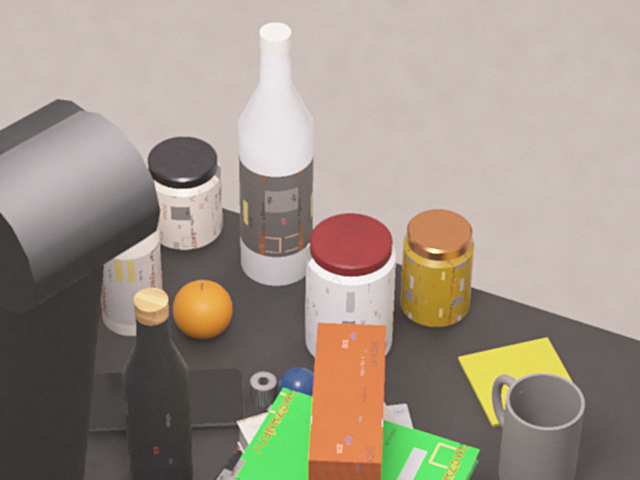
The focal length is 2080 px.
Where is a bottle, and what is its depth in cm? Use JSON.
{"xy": [275, 169], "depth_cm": 208.0}
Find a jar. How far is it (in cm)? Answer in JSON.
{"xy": [349, 275], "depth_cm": 200.7}
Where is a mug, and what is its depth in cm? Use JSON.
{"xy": [539, 410], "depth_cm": 198.4}
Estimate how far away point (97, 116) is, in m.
1.362
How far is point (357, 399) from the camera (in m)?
1.837
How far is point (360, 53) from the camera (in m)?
3.683
